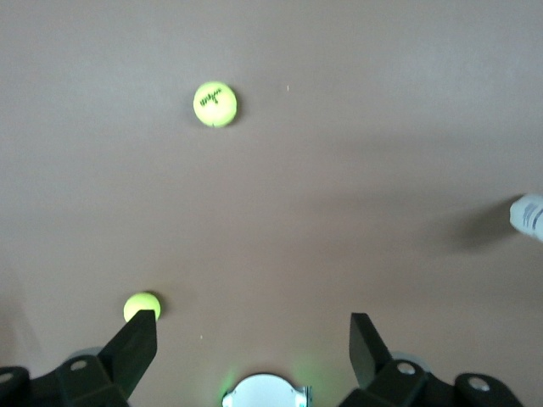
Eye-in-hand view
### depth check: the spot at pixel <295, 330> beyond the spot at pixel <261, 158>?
Yes.

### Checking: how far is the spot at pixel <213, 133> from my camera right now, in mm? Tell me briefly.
Close to 577 mm.

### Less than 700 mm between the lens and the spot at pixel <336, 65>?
Yes.

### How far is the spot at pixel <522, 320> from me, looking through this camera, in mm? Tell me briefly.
Looks like 682 mm.

